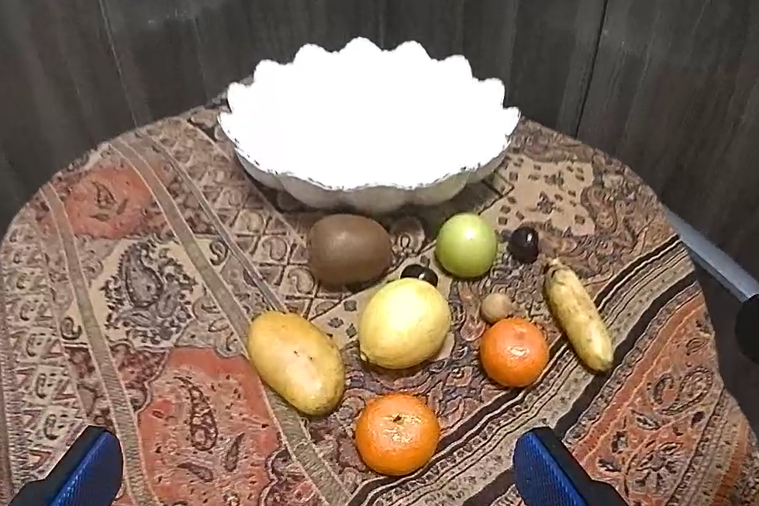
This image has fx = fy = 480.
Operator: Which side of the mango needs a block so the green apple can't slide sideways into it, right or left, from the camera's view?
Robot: Right.
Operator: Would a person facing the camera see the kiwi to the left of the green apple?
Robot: No.
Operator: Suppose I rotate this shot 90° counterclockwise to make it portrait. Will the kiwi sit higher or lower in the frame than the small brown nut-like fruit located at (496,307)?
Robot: Lower.
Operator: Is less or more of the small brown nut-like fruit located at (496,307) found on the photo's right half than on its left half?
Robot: More.
